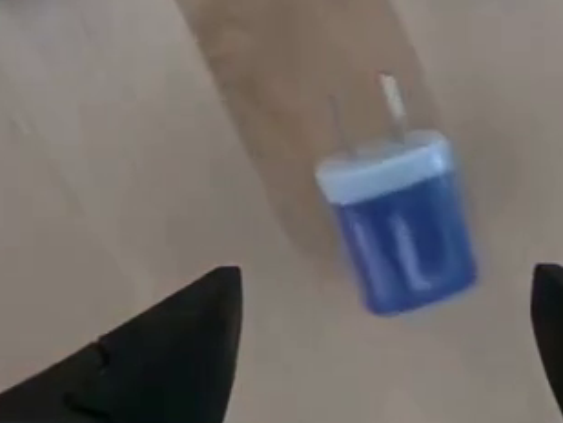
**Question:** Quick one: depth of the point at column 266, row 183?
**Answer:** 15.1 centimetres.

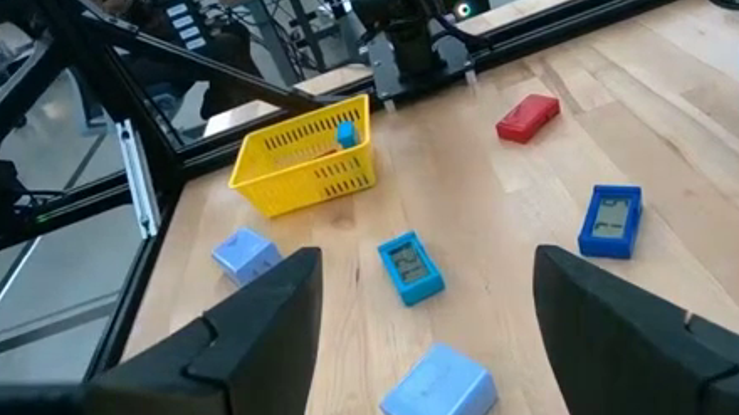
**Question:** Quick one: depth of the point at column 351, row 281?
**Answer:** 46.9 centimetres.

